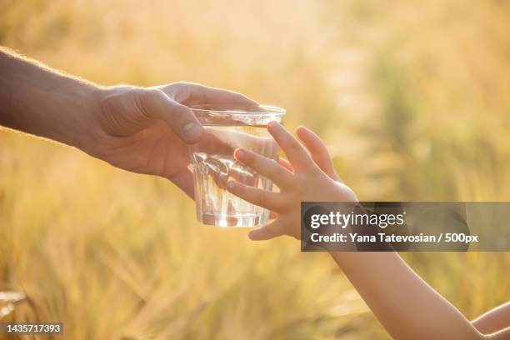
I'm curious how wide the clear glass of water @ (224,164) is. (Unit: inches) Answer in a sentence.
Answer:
To grasp the clear glass of water @ (224,164), the gripper must open about 2.7 inches.
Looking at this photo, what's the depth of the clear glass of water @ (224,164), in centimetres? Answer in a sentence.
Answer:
From the viewpoint of this photo, the clear glass of water @ (224,164) is 93.3 centimetres away.
